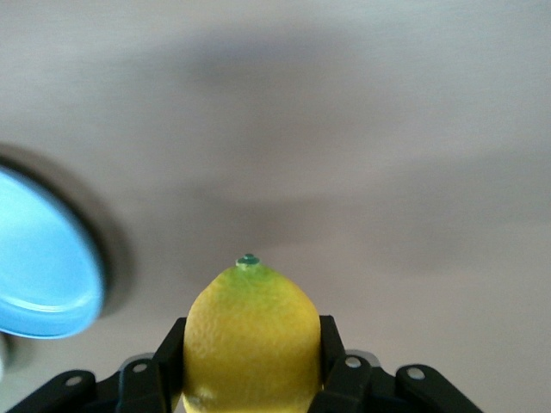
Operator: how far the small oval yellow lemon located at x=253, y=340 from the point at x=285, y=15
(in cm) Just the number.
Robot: 18.1
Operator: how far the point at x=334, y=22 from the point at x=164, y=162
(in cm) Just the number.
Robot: 15.5
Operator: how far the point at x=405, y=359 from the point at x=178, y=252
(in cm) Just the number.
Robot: 23.6
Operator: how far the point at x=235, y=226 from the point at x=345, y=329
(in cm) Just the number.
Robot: 14.3
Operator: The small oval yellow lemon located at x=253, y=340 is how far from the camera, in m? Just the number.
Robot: 0.115
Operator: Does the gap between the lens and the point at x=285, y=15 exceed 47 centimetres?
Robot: No.
